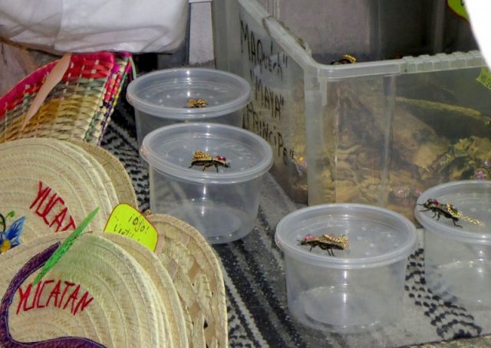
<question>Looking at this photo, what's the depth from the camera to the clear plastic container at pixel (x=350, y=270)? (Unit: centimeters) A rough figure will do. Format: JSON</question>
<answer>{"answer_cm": 100}</answer>
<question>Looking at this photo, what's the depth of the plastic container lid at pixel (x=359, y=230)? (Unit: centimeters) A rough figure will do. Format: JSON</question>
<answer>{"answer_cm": 106}</answer>
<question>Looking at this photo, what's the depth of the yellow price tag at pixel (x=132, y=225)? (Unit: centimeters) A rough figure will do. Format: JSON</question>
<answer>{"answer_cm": 90}</answer>
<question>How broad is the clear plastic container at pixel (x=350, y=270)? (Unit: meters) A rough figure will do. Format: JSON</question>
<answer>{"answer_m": 0.12}</answer>
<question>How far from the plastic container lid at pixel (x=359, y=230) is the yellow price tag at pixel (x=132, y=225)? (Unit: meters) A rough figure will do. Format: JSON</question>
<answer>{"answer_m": 0.24}</answer>
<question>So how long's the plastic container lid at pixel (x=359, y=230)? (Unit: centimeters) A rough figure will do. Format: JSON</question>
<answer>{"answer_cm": 12}</answer>
